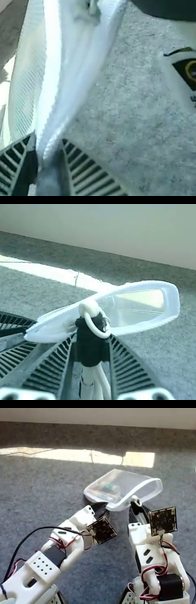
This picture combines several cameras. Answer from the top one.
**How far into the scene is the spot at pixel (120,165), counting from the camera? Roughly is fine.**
9 in

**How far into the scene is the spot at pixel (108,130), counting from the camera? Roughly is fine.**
10 in

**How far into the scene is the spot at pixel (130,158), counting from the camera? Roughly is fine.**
9 in

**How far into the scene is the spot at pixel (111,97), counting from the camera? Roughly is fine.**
11 in

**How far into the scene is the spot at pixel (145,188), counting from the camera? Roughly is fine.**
9 in

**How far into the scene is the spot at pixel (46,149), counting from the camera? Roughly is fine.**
5 in

